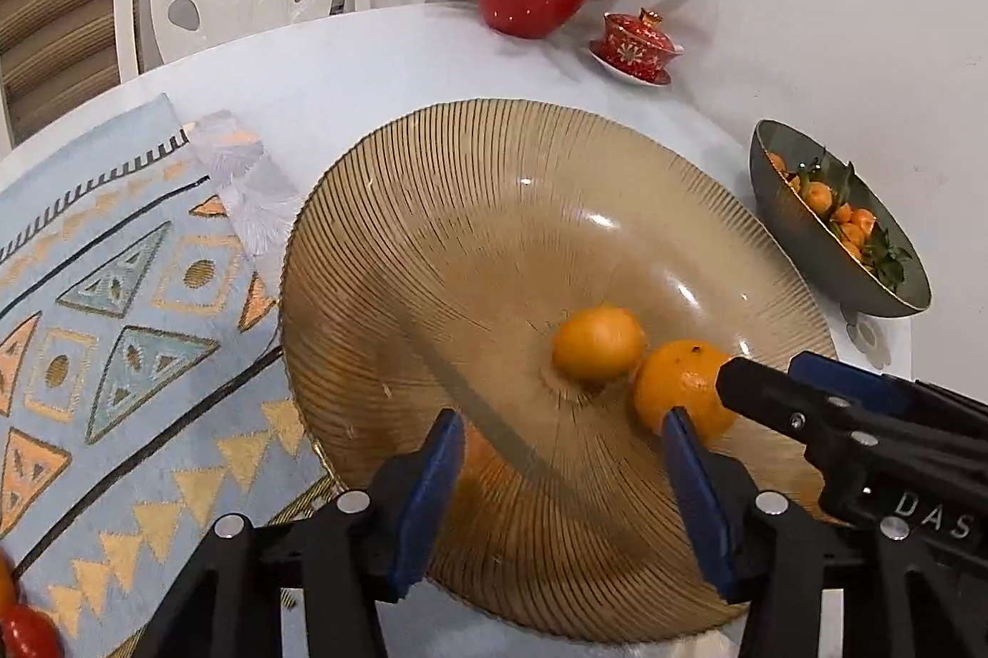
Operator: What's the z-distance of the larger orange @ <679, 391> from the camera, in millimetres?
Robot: Depth: 194 millimetres.
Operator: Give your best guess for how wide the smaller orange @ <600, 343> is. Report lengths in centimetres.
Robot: 4.5 centimetres
